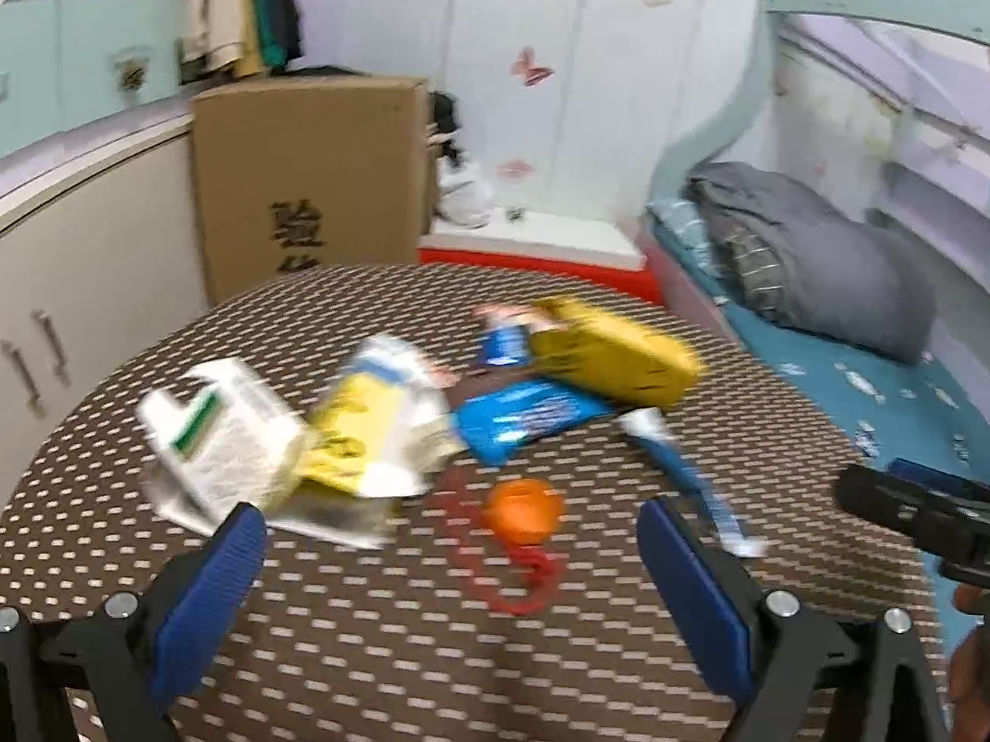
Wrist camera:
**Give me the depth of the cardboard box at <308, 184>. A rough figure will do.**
80cm.

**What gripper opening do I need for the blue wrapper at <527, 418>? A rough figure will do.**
Around 3cm across.

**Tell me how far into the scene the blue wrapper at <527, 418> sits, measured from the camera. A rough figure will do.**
Maybe 24cm.

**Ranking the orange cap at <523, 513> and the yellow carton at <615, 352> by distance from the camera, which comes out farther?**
The yellow carton is more distant.

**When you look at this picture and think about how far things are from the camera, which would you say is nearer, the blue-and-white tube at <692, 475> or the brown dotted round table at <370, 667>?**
The brown dotted round table is the nearer one.

